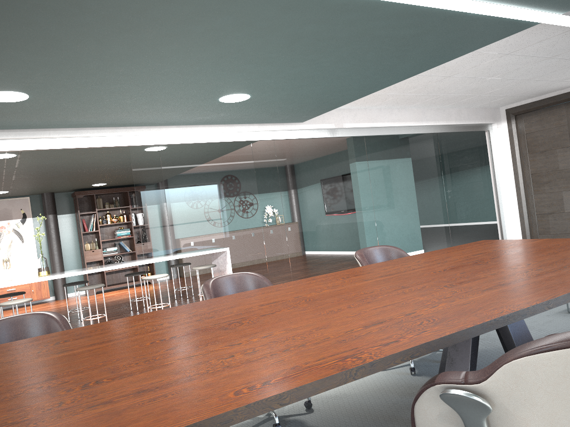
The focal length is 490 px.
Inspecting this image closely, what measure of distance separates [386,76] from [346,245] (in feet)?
7.82

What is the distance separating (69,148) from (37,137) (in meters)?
0.27

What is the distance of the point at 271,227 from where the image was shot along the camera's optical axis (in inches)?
207

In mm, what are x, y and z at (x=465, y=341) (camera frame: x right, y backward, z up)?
(828, -2263, -588)

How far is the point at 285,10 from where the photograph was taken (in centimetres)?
235

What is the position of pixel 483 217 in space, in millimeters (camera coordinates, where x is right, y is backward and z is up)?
(2818, -7010, -51)

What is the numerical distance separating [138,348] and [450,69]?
13.2ft

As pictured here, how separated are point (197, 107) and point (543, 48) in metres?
3.00

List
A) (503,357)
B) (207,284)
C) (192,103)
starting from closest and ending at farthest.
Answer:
(503,357) < (207,284) < (192,103)

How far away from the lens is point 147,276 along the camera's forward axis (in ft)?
15.0

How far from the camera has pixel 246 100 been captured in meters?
4.04

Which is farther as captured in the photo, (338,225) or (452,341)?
(338,225)

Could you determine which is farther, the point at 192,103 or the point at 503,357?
the point at 192,103

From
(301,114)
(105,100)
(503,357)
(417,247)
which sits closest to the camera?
(503,357)

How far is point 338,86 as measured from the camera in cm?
398

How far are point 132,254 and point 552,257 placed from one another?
885cm

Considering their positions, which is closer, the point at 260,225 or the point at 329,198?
the point at 260,225

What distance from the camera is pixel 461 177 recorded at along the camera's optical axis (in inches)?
269

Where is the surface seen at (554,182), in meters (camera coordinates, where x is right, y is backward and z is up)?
(3.65, -6.70, 0.42)

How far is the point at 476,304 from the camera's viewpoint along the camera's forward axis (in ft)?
5.16

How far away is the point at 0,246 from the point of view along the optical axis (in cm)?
903

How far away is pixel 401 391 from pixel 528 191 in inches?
208

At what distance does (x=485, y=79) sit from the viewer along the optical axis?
520cm
